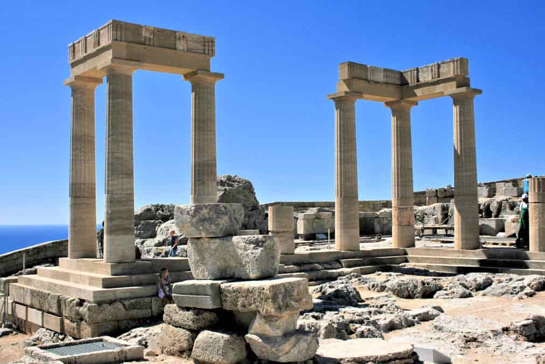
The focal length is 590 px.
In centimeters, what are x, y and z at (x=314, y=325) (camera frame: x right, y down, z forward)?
(78, 270, 1101)

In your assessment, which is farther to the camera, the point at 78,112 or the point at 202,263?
the point at 78,112

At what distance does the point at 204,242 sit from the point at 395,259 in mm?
13777

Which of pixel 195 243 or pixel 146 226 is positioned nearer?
pixel 195 243

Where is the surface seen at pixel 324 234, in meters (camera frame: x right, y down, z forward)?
(2.74, 2.75, 30.94)

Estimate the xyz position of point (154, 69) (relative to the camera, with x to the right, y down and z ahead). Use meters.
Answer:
(-3.52, -3.33, 17.47)

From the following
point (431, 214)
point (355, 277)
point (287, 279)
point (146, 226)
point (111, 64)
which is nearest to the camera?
point (287, 279)

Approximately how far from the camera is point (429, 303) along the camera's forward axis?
15609 mm

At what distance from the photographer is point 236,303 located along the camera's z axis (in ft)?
29.3

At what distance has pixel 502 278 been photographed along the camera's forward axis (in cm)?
1777

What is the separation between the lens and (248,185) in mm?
28016

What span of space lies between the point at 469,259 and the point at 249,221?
1102 centimetres

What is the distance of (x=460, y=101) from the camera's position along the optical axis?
21562 mm

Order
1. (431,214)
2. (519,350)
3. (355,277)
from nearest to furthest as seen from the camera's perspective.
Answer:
(519,350)
(355,277)
(431,214)

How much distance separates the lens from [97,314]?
1389cm

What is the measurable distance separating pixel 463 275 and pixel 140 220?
14.2 metres

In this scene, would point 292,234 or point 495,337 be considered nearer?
point 495,337

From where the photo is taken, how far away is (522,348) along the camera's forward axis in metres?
11.0

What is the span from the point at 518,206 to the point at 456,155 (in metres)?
11.1

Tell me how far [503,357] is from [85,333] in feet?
30.6

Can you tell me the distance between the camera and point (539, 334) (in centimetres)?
1163

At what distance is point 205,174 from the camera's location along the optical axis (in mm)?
17875

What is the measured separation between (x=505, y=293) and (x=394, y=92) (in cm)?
1010
